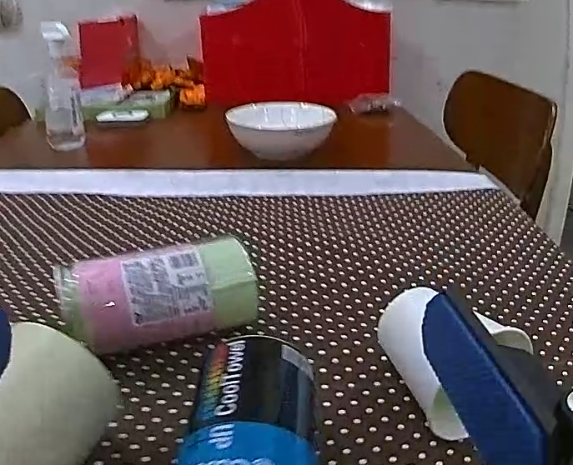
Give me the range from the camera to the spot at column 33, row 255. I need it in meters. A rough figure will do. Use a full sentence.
From where the picture was taken, the spot at column 33, row 255 is about 0.47 meters away.
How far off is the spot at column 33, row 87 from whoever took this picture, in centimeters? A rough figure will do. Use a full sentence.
Along the camera's viewing axis, the spot at column 33, row 87 is 123 centimeters out.
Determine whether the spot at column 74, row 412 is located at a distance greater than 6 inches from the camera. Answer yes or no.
Yes
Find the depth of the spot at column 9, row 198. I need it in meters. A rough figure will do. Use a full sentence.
The distance from the camera to the spot at column 9, row 198 is 0.60 meters.
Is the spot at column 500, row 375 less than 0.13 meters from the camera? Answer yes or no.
Yes
